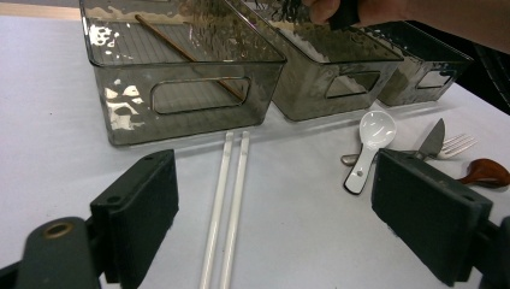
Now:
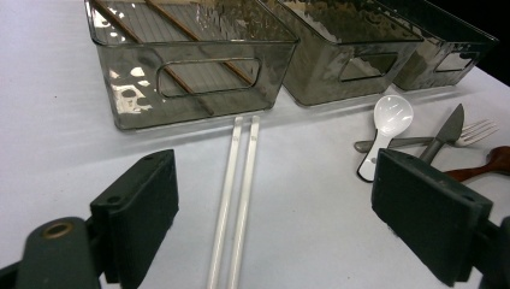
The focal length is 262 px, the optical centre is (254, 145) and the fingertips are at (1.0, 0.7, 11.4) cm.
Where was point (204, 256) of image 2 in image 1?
[195, 268]
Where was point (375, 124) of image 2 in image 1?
[361, 138]
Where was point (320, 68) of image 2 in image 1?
[307, 85]
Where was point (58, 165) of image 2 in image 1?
[52, 181]
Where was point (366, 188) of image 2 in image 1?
[352, 200]
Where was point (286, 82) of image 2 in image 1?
[275, 99]
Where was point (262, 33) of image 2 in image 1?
[252, 52]
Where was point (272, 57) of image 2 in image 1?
[261, 76]
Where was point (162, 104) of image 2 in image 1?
[156, 120]
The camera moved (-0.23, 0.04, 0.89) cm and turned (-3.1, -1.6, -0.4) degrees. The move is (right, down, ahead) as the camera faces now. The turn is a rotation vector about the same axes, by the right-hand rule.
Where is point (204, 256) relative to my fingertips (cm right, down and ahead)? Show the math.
Same point in image 1: (195, 268)
Lens distortion: small
Corrected for the turn = (195, 268) rotated by (3.1, 1.6, 0.4) degrees = (203, 250)
Disparity in y = 250 - 256 = -6 px, too small to triangulate
Estimated depth ≈ 16.0 cm
Right of the camera = (x - centre x) · depth / focal length = (204 - 254) · 16.0 / 262 = -3.1 cm
Down from the camera = (y - centre y) · depth / focal length = (256 - 145) · 16.0 / 262 = 6.8 cm
Offset = (right, down, depth) - fingertips = (-3.1, 6.8, 16.0) - (1.0, 0.7, 11.4) = (-4.1, 6.1, 4.6) cm
Between the fingers? no
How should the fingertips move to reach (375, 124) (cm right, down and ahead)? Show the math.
Same point in image 1: (361, 138)
Lens distortion: small
Corrected for the turn = (361, 138) rotated by (3.1, 1.6, 0.4) degrees = (370, 124)
Disparity in x = 370 - 375 = -5 px, too small to triangulate
Estimated depth ≈ 28.2 cm
Right of the camera = (x - centre x) · depth / focal length = (375 - 254) · 28.2 / 262 = 13.0 cm
Down from the camera = (y - centre y) · depth / focal length = (124 - 145) · 28.2 / 262 = -2.3 cm
Offset = (right, down, depth) - fingertips = (13.0, -2.3, 28.2) - (1.0, 0.7, 11.4) = (12.0, -3.0, 16.8) cm
Between the fingers? no
